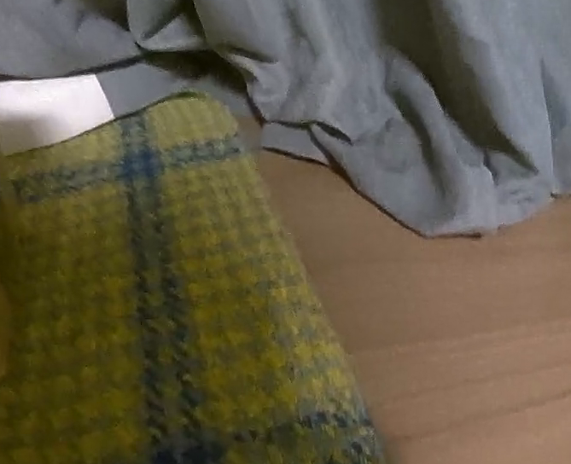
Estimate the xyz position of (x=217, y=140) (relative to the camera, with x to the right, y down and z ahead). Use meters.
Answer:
(-0.053, -0.077, 0.432)

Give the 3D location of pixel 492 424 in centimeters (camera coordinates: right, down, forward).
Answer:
(10.8, 8.8, 23.9)

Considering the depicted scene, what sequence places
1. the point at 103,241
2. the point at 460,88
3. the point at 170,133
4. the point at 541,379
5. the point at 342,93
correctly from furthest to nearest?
the point at 170,133 > the point at 342,93 > the point at 460,88 > the point at 103,241 > the point at 541,379

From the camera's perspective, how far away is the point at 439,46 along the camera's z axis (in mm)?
363

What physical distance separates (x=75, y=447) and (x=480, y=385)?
0.206m

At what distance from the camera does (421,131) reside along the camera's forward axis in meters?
0.383

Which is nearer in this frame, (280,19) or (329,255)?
(329,255)

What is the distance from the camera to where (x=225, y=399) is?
23.0cm

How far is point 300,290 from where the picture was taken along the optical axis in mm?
293

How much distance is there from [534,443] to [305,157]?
0.278 m

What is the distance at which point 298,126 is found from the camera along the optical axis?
0.422 m

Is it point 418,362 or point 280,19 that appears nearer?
point 418,362

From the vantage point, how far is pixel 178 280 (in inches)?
11.54

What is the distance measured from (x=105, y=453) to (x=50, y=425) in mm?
32

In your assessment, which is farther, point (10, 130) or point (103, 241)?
point (10, 130)

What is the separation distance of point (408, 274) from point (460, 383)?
0.084m

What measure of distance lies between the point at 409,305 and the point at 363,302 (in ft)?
0.092

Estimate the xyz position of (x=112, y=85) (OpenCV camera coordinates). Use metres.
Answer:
(-0.149, -0.140, 0.454)

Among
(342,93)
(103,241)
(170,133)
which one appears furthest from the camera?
(170,133)

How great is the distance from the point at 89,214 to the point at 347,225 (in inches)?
6.91

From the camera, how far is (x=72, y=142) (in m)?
0.432

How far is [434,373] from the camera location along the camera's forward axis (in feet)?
0.860

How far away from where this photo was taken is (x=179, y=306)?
0.277m
